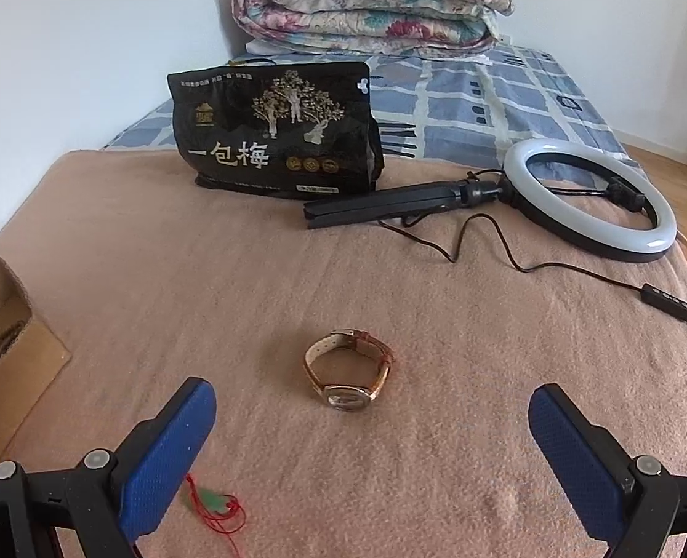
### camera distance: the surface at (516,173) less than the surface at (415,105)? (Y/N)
Y

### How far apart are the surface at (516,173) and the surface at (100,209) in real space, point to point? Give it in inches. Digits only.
21.0

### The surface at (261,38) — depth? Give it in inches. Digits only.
35.5

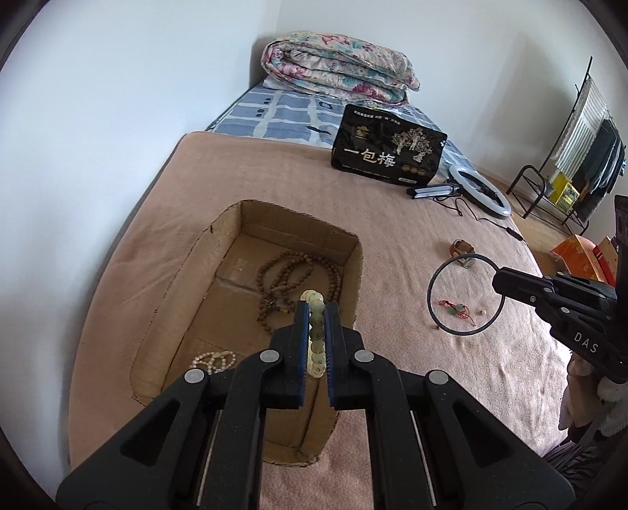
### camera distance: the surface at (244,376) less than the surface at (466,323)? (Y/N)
Y

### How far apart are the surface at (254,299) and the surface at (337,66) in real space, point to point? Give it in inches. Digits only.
41.7

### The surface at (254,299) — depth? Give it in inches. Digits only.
10.8

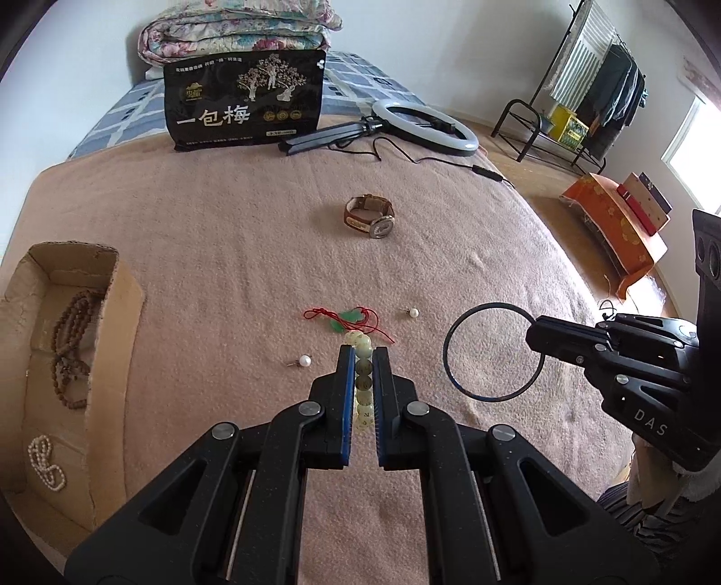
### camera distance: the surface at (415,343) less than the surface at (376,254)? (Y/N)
Y

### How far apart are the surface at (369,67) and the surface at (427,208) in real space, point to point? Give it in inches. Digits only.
39.6

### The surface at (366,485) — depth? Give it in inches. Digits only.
6.6

